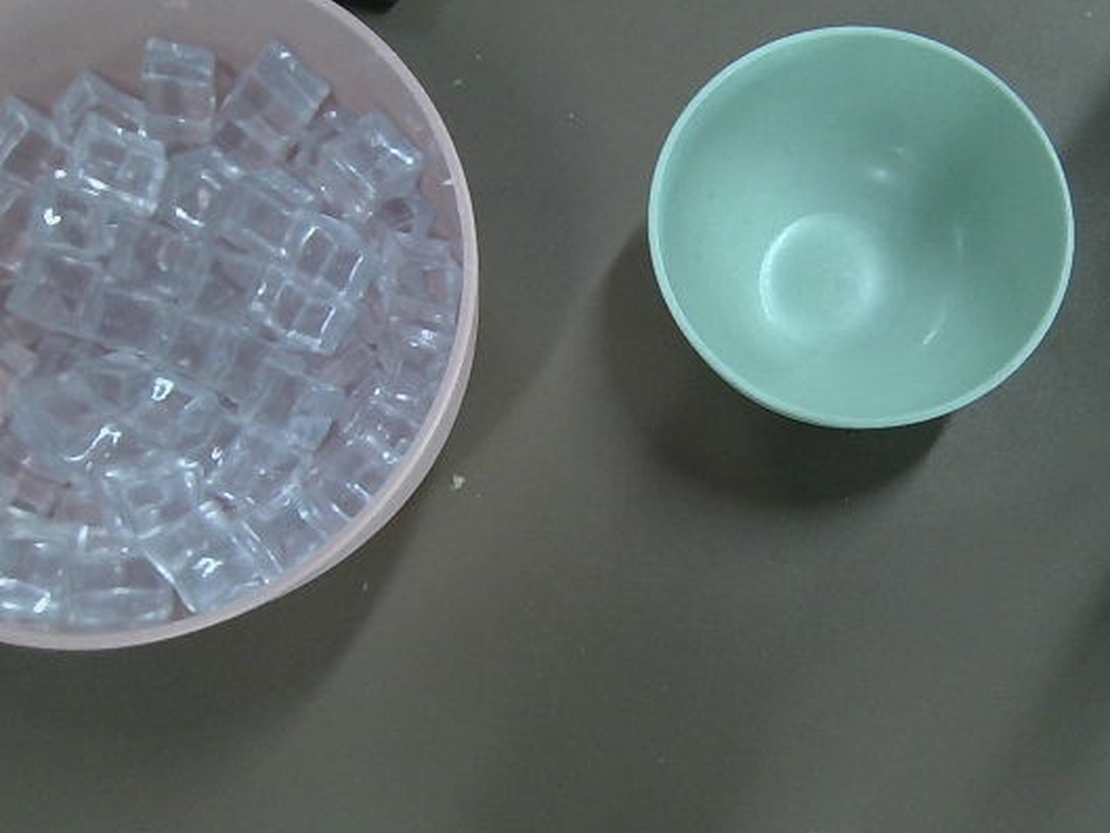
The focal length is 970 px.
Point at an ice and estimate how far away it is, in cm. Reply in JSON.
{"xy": [175, 70], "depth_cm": 30.9}
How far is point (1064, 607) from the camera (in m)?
0.343
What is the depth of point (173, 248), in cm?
31.7
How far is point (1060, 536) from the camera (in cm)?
34.8
